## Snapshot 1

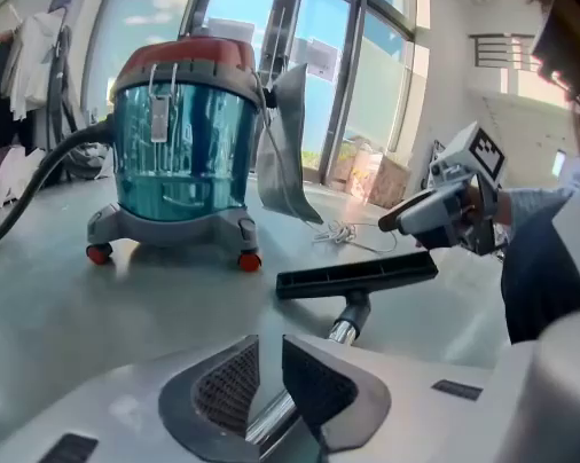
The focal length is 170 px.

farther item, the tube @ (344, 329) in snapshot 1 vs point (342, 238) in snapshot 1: point (342, 238) in snapshot 1
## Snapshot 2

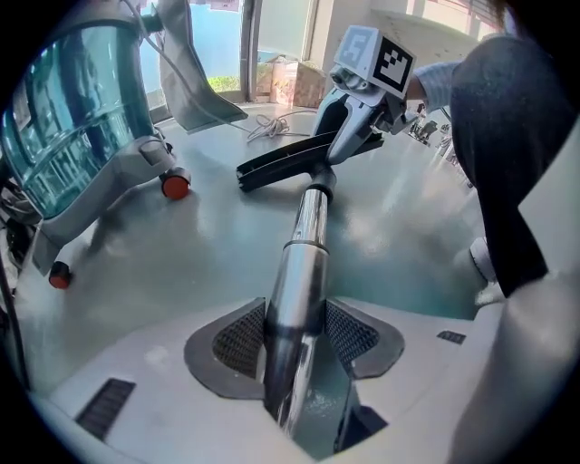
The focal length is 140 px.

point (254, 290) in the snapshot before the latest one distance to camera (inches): 11.6
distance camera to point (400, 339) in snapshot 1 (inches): 10.1
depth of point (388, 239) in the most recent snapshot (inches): 7.2
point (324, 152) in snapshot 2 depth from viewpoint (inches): 7.6
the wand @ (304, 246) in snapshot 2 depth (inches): 4.3
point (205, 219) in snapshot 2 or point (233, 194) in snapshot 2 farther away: point (233, 194) in snapshot 2
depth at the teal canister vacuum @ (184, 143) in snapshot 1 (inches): 8.9
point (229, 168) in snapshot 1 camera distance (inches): 11.8
